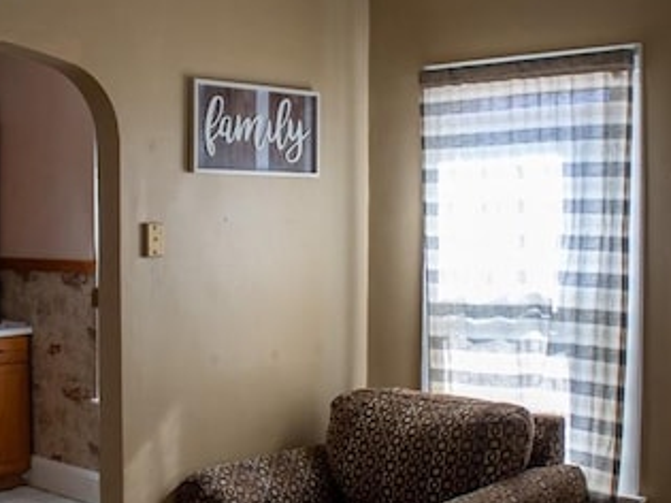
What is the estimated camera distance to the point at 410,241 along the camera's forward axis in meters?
4.41

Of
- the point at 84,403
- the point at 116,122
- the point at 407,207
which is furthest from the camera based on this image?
the point at 84,403

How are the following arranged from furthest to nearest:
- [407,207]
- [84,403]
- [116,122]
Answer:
[84,403] → [407,207] → [116,122]

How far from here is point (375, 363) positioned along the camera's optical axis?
453 centimetres

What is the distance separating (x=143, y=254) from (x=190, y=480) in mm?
755

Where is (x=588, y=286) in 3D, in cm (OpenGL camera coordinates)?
(83, -12, -387)

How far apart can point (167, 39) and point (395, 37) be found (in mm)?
975

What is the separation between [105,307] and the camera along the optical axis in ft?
12.5

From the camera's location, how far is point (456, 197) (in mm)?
4214

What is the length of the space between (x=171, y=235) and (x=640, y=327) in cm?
156

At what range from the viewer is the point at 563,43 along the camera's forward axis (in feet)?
13.0

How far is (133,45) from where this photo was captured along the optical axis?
378 centimetres

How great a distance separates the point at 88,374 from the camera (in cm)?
578

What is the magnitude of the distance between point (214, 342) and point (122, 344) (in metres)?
0.39

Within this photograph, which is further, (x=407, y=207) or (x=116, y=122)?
(x=407, y=207)

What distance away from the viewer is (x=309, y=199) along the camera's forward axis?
436 cm

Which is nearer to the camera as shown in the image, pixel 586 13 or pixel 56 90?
pixel 586 13

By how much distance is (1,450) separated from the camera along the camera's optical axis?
5983 mm

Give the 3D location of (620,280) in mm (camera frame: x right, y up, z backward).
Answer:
(919, -93, -3804)

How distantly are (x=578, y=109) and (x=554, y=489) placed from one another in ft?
4.05

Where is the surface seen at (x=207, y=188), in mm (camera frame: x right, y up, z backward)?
(-437, 214, -3994)

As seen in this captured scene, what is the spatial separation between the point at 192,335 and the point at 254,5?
1.19 m
